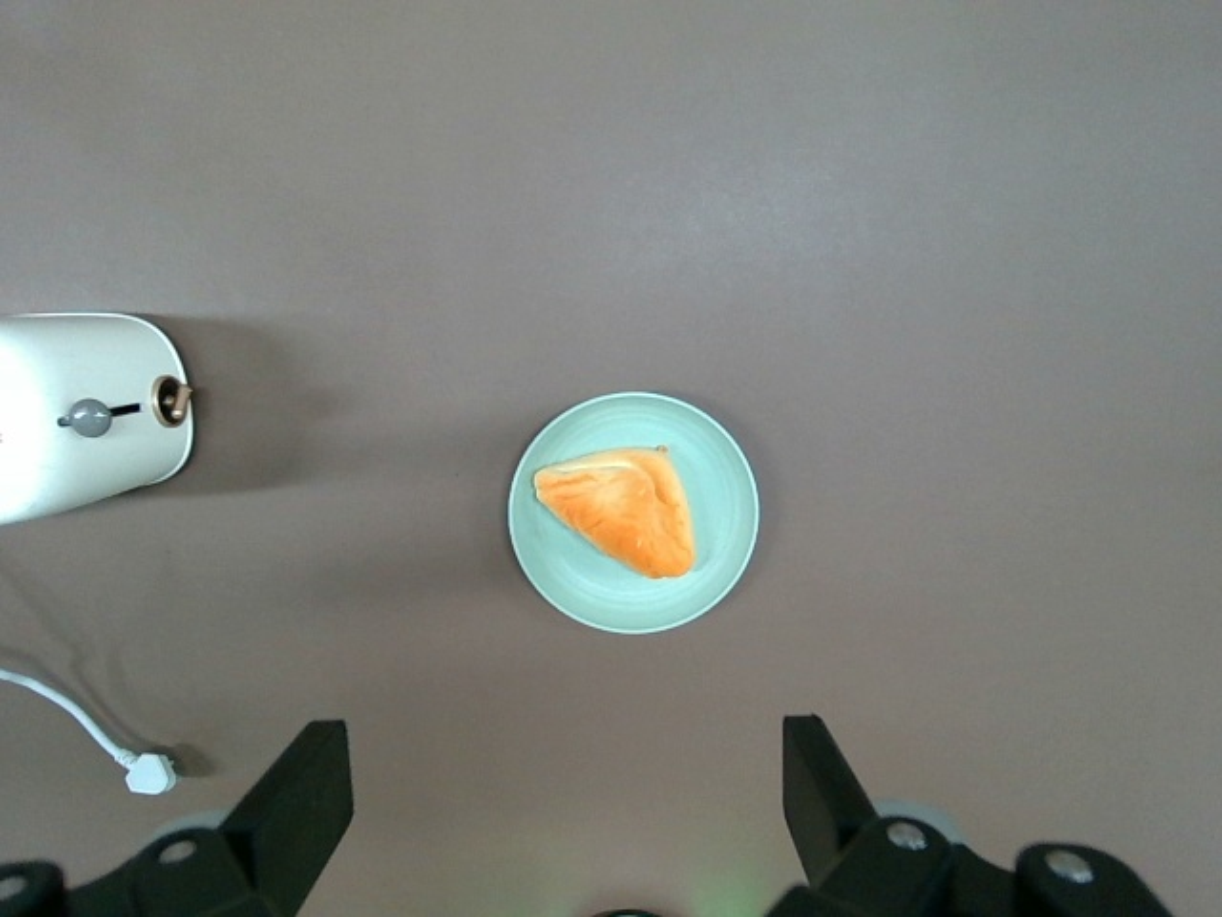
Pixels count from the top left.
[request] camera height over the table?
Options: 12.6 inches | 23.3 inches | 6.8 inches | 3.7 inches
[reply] 23.3 inches
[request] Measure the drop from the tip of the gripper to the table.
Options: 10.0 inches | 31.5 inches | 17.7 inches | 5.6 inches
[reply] 17.7 inches
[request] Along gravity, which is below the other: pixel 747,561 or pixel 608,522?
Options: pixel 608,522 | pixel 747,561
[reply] pixel 747,561
